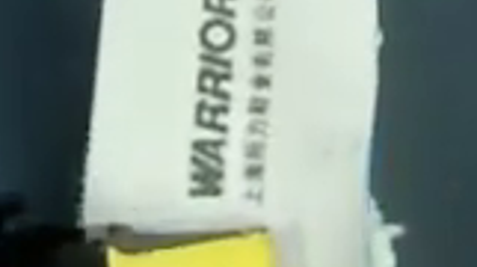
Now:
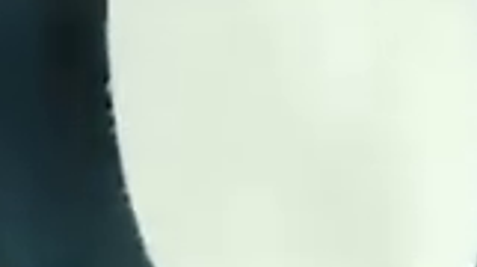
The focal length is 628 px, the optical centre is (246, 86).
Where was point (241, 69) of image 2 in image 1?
out of view
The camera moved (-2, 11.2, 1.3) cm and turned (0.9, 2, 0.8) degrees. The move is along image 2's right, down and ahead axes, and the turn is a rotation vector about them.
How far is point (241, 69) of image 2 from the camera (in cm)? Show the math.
Match in image 1: out of view, so can't triangulate
Estimated depth ≈ 13.0 cm
